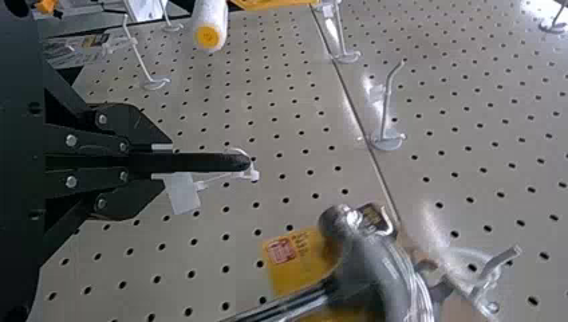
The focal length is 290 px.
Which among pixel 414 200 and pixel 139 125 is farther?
pixel 414 200

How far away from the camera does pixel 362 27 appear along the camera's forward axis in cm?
48.8

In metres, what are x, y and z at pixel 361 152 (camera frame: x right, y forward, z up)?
(0.078, 0.315, 0.008)

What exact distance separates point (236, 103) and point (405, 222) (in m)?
0.248

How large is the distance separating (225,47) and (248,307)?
0.401 meters

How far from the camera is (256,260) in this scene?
0.247 meters

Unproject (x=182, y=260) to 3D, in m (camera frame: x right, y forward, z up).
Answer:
(-0.092, 0.252, -0.088)

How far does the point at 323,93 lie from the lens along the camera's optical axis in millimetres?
384

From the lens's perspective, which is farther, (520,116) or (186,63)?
(186,63)

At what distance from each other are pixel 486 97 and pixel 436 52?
10.9cm

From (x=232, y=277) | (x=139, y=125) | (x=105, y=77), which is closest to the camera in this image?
(x=139, y=125)

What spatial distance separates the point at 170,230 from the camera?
0.893 ft

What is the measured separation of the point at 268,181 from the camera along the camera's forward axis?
0.980 ft

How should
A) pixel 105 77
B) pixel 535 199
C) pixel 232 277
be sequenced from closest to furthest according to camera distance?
pixel 232 277 < pixel 535 199 < pixel 105 77

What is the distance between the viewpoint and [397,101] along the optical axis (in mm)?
362

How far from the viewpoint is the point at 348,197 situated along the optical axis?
11.04 inches

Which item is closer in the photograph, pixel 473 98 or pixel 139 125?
pixel 139 125

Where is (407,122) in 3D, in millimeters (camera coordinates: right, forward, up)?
(138, 336, 43)

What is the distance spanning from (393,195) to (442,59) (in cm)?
25.0

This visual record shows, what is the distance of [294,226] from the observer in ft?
0.871

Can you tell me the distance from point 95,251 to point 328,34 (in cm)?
43.9

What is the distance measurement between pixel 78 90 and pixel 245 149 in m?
0.303

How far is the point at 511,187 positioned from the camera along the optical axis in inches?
10.71
